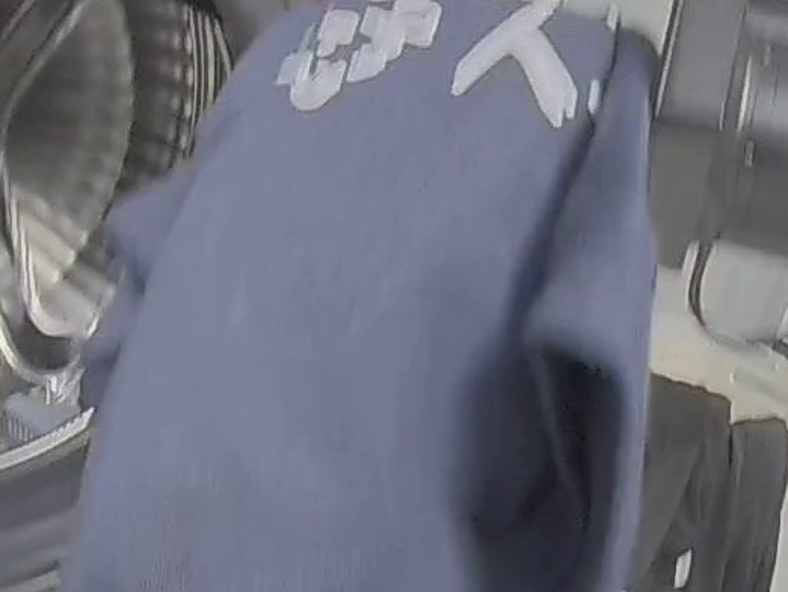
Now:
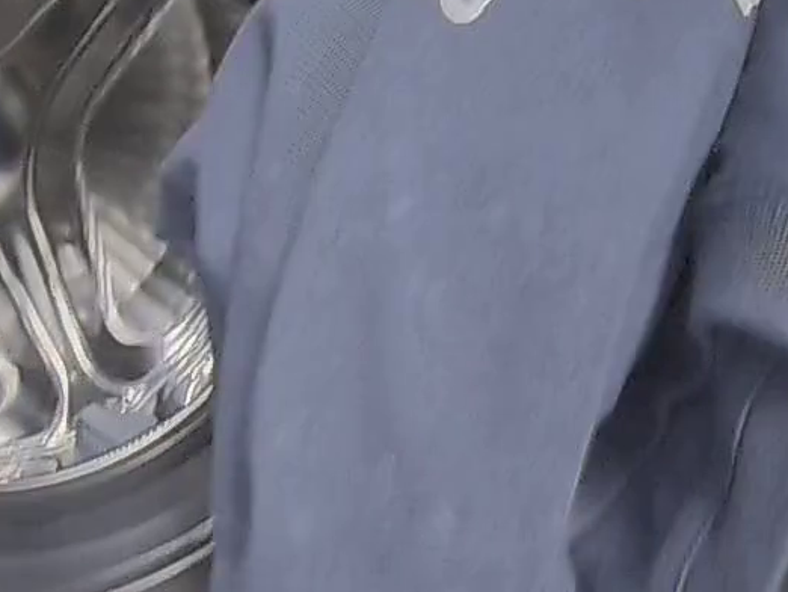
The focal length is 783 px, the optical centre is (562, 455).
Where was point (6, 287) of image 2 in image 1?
out of view
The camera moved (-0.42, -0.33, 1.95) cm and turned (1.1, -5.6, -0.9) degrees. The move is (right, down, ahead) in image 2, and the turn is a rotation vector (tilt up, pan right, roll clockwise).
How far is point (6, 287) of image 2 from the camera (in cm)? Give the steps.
Same point in image 1: out of view, so can't triangulate
Estimated depth ~ 48.7 cm
